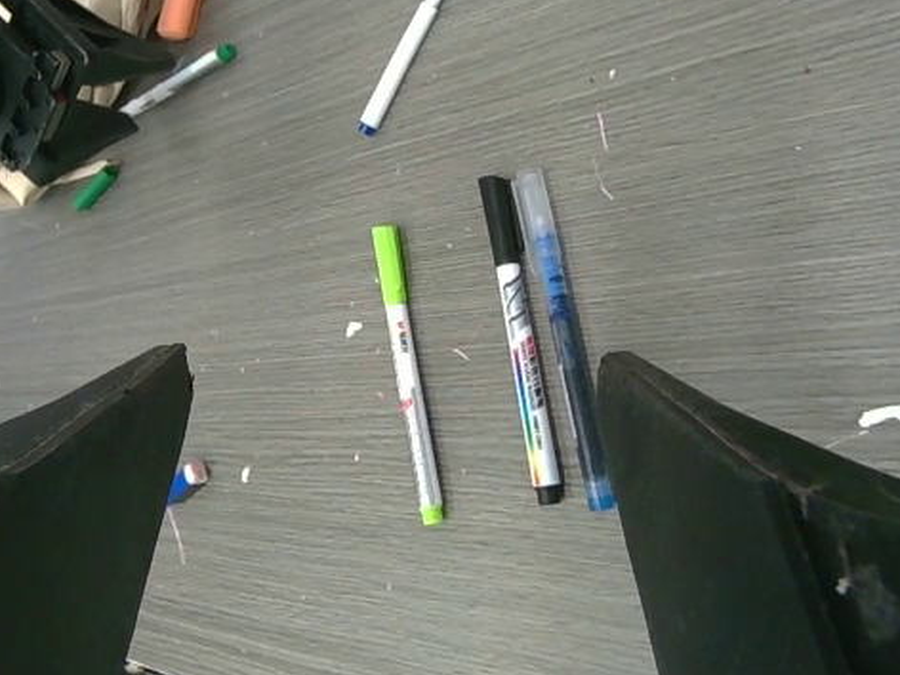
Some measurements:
Are both of these false from the camera's view: 'the blue pen at (532,189) is left of the gripper' and 'the gripper is right of the blue pen at (532,189)'?
Yes.
Suppose a robot labels objects in order along a horizontal pass, and the blue pen at (532,189) gets an earlier label than the green-ended pen at (388,252). Did it start at the left or right?
Right.
